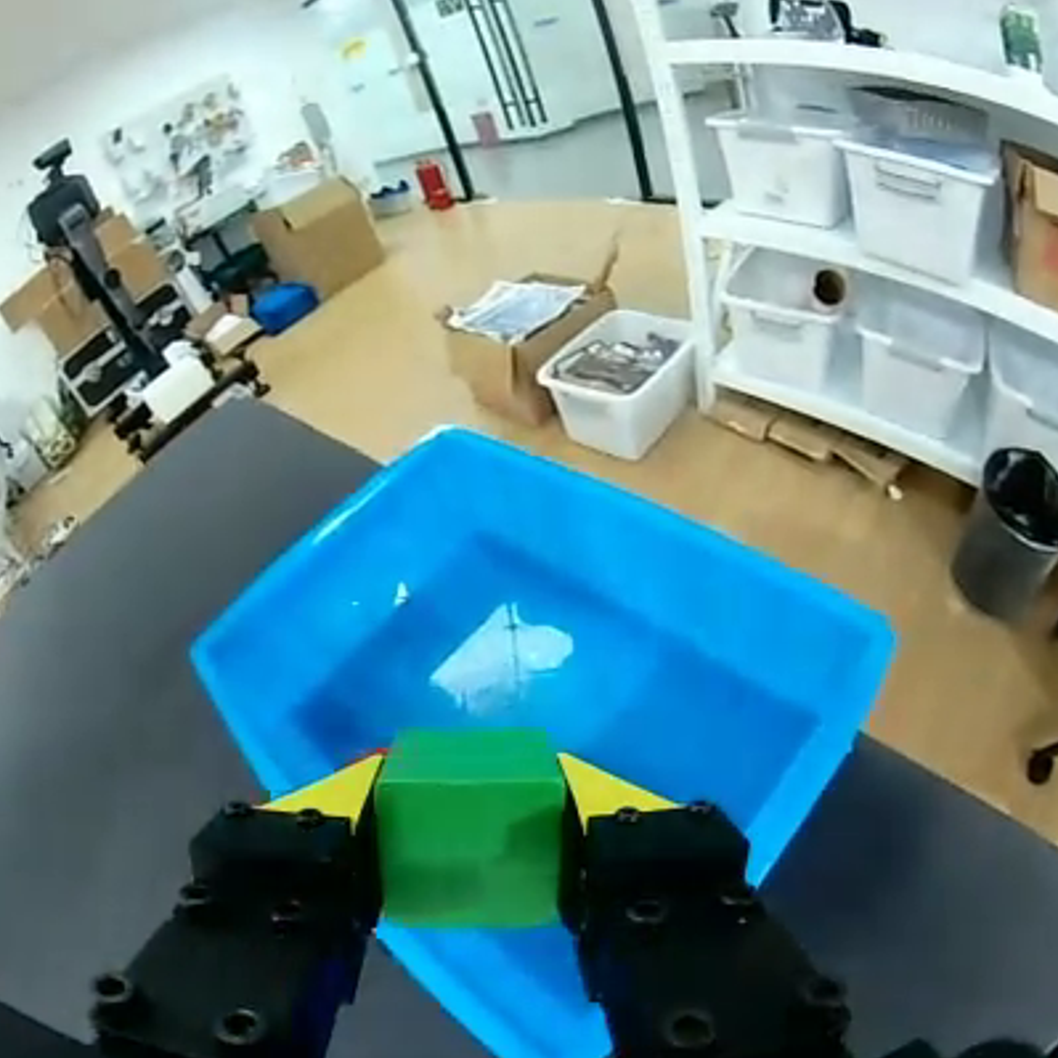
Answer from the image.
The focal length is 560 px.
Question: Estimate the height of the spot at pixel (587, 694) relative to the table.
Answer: 0.0 in

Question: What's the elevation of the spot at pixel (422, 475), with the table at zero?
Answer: 2.1 in

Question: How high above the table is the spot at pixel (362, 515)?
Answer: 2.3 in

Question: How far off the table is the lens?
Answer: 8.8 in

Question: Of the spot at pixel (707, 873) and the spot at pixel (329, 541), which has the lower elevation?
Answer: The spot at pixel (329, 541)

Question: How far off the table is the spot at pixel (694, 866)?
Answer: 5.3 in

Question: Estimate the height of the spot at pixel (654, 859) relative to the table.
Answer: 5.3 in

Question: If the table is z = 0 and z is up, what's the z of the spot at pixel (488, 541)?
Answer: 0.0 in

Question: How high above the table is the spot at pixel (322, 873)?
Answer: 5.9 in

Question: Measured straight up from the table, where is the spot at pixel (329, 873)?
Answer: 5.9 in

